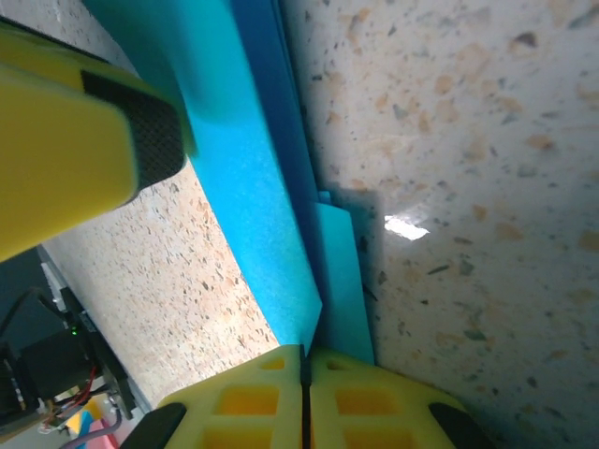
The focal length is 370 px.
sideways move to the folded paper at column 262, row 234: 0.01 meters to the left
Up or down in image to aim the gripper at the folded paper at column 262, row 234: up
